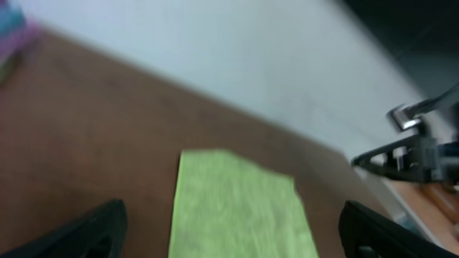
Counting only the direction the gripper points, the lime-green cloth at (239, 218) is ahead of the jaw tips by 221 mm.
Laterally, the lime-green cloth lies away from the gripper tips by 16 mm to the right.
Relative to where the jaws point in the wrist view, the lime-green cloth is 243 mm down.
